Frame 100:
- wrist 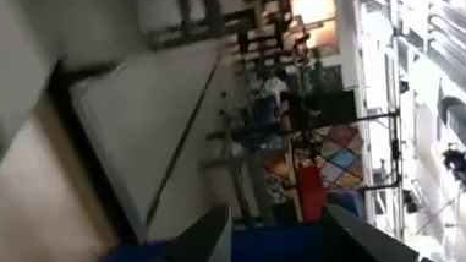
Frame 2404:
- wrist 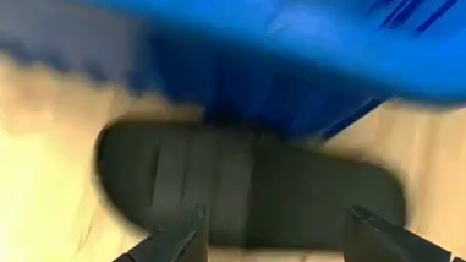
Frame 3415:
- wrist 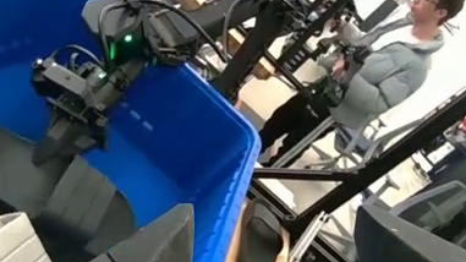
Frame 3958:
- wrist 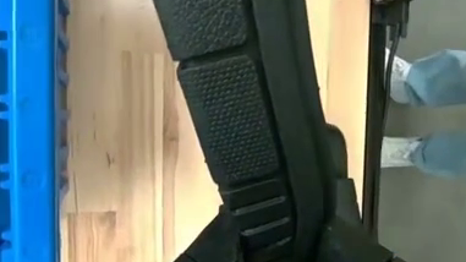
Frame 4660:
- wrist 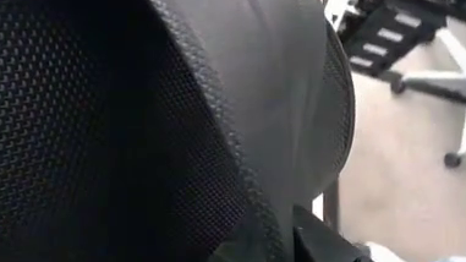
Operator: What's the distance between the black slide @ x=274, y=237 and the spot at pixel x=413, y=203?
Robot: 1.76 metres.
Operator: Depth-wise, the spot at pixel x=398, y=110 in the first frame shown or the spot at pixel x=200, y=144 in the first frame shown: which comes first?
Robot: The spot at pixel x=200, y=144 in the first frame shown.
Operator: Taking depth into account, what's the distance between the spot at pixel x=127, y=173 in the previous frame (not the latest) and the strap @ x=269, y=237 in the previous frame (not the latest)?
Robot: 0.32 metres.
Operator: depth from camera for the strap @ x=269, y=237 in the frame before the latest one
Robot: 0.09 metres.
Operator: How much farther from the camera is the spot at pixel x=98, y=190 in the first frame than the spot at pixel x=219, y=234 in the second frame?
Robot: 0.06 metres.
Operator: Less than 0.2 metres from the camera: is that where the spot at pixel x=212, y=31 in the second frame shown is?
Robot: Yes.
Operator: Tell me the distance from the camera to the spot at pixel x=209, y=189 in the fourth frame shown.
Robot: 0.41 metres.
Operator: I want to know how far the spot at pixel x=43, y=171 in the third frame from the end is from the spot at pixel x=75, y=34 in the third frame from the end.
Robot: 0.32 metres.
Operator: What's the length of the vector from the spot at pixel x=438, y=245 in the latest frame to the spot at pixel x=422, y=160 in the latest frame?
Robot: 0.38 metres.
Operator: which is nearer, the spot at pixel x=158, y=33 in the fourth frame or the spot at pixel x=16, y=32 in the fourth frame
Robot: The spot at pixel x=16, y=32 in the fourth frame.
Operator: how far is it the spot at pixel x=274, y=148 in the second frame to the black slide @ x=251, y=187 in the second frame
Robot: 0.04 metres.
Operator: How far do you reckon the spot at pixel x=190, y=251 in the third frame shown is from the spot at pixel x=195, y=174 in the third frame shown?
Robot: 0.69 metres.
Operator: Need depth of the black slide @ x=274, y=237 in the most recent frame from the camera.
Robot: 0.07 metres.
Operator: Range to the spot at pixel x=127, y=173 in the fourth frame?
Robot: 0.39 metres.
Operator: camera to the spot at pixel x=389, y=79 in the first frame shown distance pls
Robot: 4.00 metres.
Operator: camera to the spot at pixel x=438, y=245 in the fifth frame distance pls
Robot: 1.59 metres.
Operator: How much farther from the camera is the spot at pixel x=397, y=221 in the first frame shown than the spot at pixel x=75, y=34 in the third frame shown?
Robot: 3.37 metres.
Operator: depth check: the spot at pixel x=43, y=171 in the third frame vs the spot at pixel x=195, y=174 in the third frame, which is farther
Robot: The spot at pixel x=195, y=174 in the third frame.
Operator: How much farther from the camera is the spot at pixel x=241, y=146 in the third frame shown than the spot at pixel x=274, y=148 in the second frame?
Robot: 0.42 metres.
